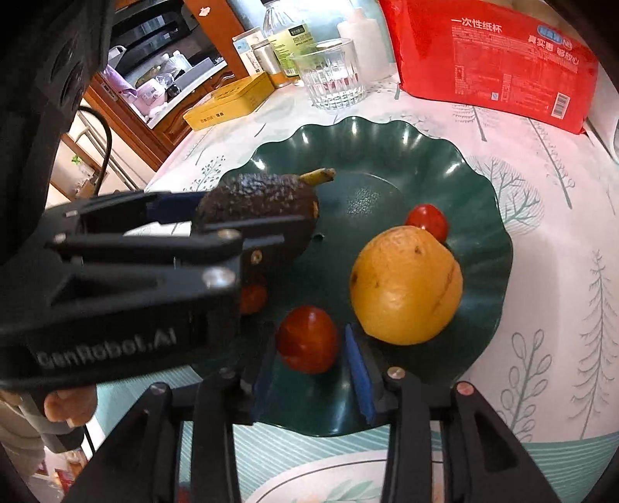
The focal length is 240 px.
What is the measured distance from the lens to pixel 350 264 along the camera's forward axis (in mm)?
148

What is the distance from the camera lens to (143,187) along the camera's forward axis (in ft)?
3.725

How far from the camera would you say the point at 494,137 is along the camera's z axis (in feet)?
0.516

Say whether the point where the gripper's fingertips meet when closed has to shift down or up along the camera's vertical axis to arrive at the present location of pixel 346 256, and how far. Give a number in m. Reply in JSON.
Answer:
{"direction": "up", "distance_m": 0.043}

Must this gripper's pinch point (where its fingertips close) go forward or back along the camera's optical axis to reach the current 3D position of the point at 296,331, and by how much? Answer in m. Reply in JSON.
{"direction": "back", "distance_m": 0.020}

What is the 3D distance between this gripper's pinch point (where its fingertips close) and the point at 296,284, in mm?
38

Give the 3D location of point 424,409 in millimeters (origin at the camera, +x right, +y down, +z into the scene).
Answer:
(34, 43, 56)

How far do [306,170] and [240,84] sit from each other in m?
0.313

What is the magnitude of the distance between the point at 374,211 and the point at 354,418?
13.0 cm

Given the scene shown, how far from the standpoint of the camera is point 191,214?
12.9cm

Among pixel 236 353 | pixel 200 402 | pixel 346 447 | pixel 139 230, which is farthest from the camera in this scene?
pixel 139 230

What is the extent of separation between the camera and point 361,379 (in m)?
0.080

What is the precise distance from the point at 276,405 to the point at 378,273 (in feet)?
0.294

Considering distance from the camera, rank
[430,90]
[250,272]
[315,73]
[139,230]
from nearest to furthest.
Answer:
[250,272] < [430,90] < [315,73] < [139,230]

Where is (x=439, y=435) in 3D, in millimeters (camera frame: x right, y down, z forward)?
(71, 94, 91)

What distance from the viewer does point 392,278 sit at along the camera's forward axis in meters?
0.090

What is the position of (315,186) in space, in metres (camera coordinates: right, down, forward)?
(0.004, -0.066, 0.187)

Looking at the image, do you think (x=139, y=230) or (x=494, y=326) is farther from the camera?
(x=139, y=230)

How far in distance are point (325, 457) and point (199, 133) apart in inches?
21.40

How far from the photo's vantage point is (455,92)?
0.592ft

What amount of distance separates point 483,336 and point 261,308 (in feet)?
0.440

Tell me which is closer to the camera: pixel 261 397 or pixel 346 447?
pixel 261 397

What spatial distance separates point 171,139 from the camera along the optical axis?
98.1 centimetres

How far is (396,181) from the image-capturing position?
16.3 centimetres

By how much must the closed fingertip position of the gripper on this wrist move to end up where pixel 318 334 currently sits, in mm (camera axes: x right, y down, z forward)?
(3, -5, -22)

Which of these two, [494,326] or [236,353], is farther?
[236,353]

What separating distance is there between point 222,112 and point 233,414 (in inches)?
18.07
